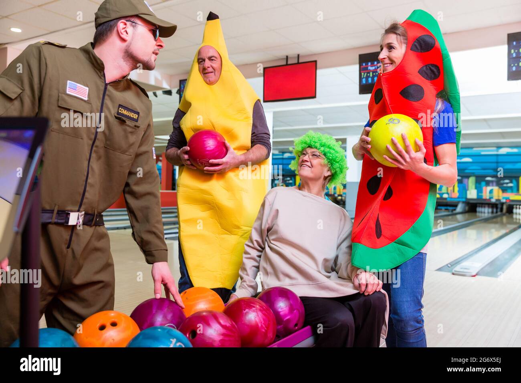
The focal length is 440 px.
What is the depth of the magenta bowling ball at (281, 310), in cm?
160.9
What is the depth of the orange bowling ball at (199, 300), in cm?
159.9
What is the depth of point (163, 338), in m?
1.103
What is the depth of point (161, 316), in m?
1.408
